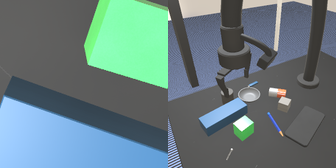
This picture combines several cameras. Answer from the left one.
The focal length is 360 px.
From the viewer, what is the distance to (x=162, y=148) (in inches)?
8.89

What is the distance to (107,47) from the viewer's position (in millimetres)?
192

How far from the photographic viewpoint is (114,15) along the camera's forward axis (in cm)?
18.7

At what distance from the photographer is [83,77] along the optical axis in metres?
0.244

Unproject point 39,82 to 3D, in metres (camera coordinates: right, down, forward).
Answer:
(-0.030, -0.001, 0.244)

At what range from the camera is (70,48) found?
23.8 cm

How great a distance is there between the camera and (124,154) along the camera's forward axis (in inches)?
8.72

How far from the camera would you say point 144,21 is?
0.189m

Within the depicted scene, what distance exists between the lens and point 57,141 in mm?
217

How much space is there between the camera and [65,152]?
21.9 cm
